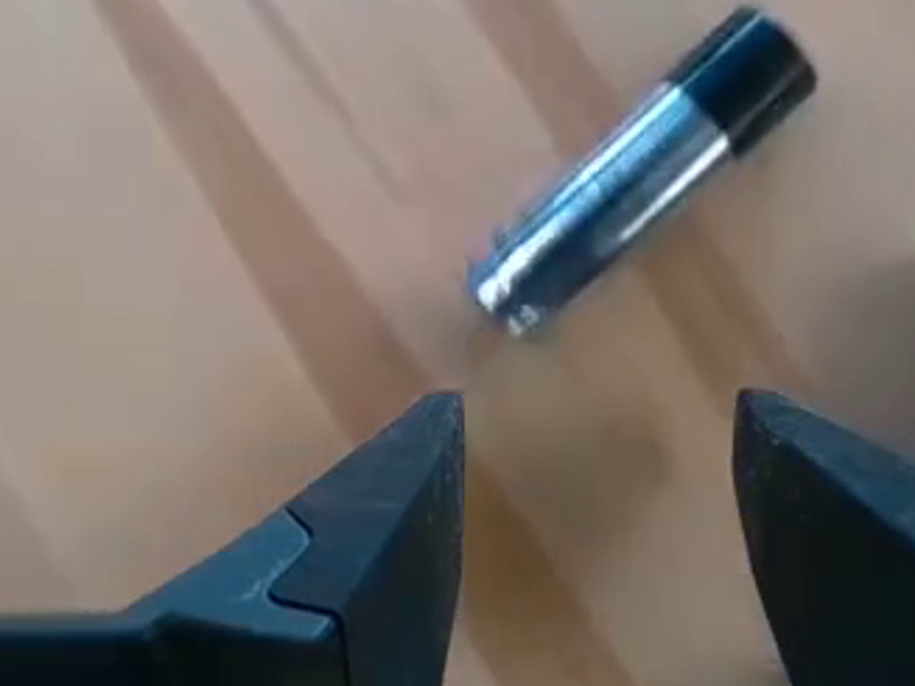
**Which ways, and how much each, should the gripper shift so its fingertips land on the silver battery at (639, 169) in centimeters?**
right 0.3 centimeters, then up 2.9 centimeters, then forward 0.8 centimeters

